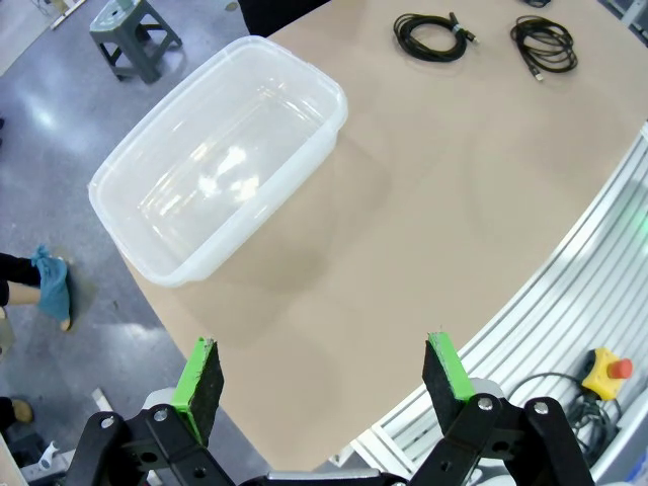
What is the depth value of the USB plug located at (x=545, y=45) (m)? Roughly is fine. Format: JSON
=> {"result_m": 0.55}
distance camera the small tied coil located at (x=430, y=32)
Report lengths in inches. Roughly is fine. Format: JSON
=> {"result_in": 22}
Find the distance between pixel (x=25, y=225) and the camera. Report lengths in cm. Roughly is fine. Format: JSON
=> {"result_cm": 159}
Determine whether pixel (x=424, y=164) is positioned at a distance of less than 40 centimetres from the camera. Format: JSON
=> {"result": false}
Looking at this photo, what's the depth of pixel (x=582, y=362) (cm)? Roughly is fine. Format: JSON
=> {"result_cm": 56}
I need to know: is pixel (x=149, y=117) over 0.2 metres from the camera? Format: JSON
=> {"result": true}
